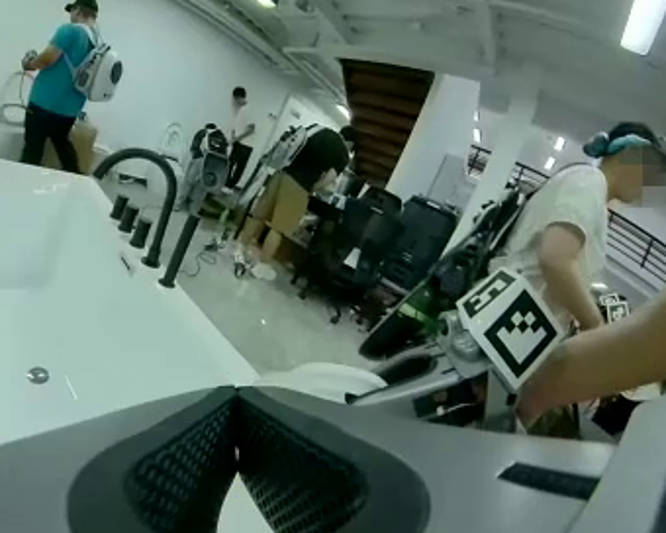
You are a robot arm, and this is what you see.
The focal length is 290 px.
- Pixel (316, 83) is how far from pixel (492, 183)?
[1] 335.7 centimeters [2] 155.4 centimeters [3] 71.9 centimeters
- 1
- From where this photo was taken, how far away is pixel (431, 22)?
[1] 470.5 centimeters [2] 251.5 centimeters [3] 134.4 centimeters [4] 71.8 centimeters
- 2
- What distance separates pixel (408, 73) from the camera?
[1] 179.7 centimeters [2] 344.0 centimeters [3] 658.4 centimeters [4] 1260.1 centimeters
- 2
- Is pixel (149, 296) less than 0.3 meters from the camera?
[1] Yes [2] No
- 2
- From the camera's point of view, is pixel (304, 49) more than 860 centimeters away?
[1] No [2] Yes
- 1
